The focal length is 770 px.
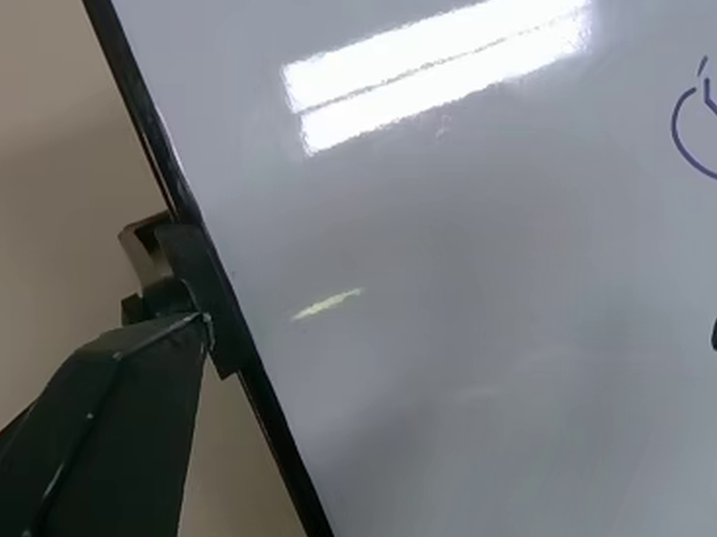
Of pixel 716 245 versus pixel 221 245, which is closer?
pixel 221 245

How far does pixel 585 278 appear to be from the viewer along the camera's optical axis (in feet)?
0.583

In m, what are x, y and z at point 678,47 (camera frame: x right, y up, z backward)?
(0.080, 0.055, -0.187)

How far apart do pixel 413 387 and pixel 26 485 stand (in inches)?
4.32

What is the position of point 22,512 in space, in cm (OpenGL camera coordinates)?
(-2.6, -1.9, -6.2)

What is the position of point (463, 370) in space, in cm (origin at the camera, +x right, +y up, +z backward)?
(2.3, -2.3, -16.9)

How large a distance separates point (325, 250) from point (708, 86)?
0.353 ft

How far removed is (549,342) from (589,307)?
0.013m

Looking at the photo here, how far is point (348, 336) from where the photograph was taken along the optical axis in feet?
0.535

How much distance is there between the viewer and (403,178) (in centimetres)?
16.7

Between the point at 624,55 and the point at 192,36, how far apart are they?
10.1 cm

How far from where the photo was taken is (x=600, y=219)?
18.0 cm

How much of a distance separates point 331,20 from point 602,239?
0.080 metres

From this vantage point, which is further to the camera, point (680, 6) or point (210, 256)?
point (680, 6)

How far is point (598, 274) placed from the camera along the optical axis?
17.9cm

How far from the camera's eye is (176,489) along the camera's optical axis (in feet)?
0.302

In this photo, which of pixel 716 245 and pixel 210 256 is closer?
pixel 210 256

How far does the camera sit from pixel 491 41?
17.4 centimetres

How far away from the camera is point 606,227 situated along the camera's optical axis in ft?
0.591

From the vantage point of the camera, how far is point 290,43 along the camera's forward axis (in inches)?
6.38

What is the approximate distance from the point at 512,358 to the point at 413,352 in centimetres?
2.4
